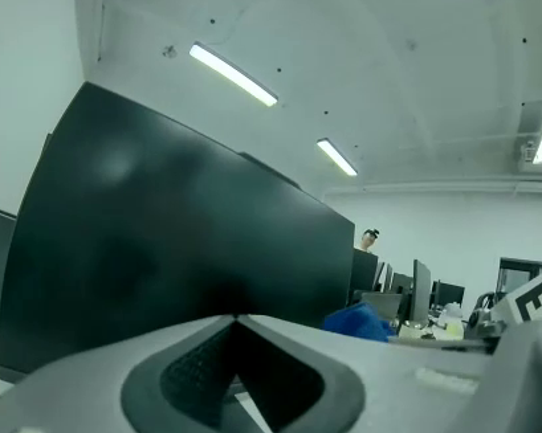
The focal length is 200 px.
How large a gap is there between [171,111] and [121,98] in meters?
3.232

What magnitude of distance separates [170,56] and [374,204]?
13.660 feet

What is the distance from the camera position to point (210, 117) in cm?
308.6

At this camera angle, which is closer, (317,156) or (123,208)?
(123,208)

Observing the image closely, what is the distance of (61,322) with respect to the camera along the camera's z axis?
109mm

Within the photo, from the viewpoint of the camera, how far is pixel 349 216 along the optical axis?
418.6cm

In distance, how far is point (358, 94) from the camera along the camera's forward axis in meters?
2.529

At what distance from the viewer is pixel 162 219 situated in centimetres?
18.8

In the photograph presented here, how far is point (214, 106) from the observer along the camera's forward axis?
309.7cm

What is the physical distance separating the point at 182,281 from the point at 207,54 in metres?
2.346

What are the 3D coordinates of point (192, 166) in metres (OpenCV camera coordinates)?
(-0.090, -0.059, 0.216)

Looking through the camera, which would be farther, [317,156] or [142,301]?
[317,156]

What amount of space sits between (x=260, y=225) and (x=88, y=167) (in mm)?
218

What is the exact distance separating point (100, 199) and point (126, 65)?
3679mm

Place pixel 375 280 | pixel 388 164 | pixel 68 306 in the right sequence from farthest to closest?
pixel 388 164
pixel 375 280
pixel 68 306

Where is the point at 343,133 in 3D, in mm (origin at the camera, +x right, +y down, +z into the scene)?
(1304, -1439, 3348)

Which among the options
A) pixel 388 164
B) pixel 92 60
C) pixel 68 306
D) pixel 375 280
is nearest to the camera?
pixel 68 306

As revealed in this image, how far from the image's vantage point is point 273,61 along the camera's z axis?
2257 millimetres

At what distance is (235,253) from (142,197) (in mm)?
129

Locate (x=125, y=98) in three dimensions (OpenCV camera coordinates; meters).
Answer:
(-0.155, -0.133, 0.164)

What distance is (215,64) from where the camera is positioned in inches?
69.97

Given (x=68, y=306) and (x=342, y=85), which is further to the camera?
(x=342, y=85)

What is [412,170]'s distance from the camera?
3.626m
